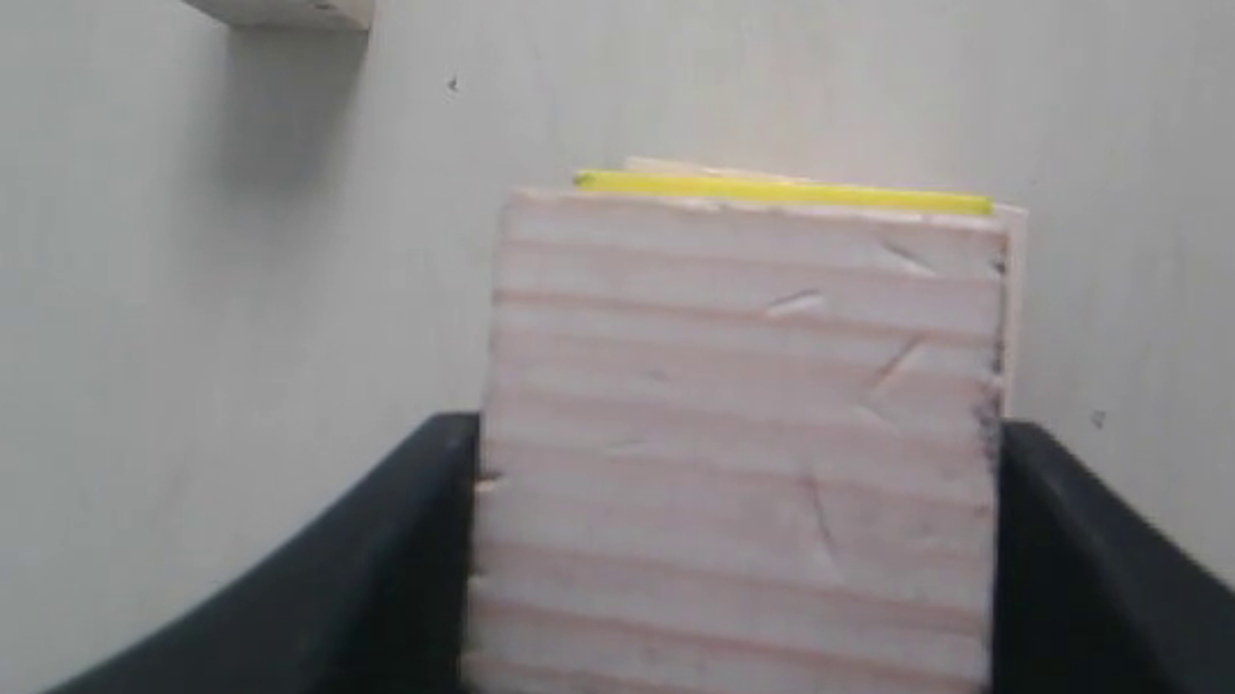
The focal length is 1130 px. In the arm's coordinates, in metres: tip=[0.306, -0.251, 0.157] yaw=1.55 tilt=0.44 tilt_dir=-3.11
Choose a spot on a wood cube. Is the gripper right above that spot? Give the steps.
Wood cube: at (740, 492)
Spot straight below the gripper: (748, 502)
Offset right in the image ≈ 0.000 m
Offset up in the image ≈ 0.003 m
Image right, in the arm's axes = (cos(yaw), sin(yaw)) = (cos(1.55), sin(1.55)) = (0.021, 1.000)
Image up, in the arm's axes = (-sin(yaw), cos(yaw)) = (-1.000, 0.021)
Move = offset right * image right + offset up * image up = 0.000 * (0.021, 1.000) + 0.003 * (-1.000, 0.021) = (-0.003, 0.000) m
Goal = tip + move = (0.306, -0.251) + (-0.003, 0.000) = (0.303, -0.251) m
Length of the move = sqrt((-0.003)^2 + 0.000^2) = 0.003 m
Lined up (within 0.02 m)? 0.003 < 0.02, so yes
